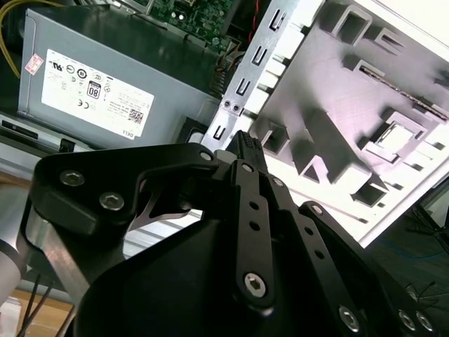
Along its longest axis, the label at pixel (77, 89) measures 3 in.
